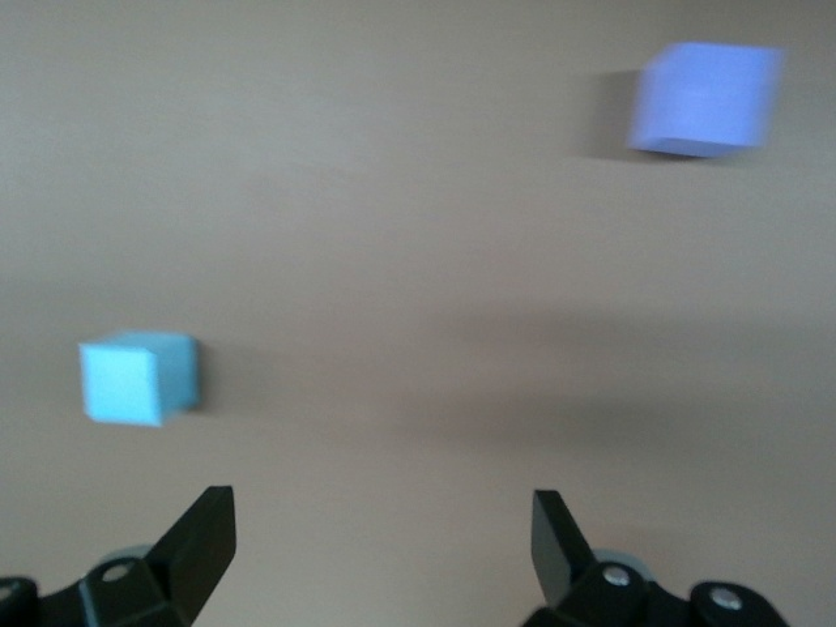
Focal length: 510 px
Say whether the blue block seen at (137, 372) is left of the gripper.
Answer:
Yep.
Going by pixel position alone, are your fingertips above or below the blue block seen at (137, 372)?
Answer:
Below.
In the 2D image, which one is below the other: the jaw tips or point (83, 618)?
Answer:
Point (83, 618).
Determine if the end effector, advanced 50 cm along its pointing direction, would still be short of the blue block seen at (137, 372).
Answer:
Nope.
